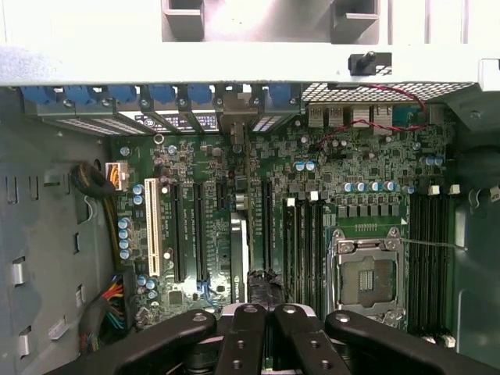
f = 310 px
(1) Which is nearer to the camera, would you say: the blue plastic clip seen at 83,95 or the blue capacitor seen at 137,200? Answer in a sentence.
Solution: Of the blue plastic clip seen at 83,95 and the blue capacitor seen at 137,200, the shallower in depth is the blue plastic clip.
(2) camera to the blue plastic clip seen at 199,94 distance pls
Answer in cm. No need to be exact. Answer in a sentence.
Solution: The distance between the camera and the blue plastic clip seen at 199,94 comes out to 16 centimetres.
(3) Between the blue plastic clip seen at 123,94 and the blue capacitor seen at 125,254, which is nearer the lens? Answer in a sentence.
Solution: Between the blue plastic clip seen at 123,94 and the blue capacitor seen at 125,254, the nearer to the camera turns out to be the blue plastic clip.
